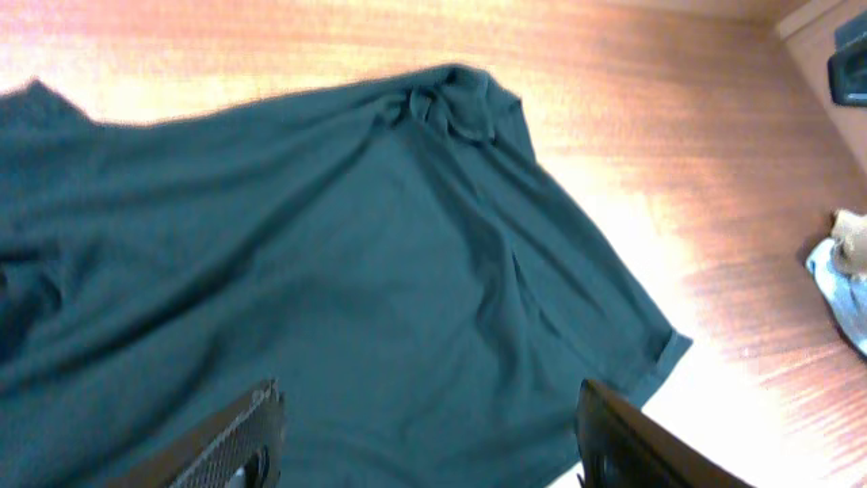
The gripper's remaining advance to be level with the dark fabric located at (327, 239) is 24.6cm.
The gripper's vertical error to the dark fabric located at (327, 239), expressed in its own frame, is 7.8cm down.
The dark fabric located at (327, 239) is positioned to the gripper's left.
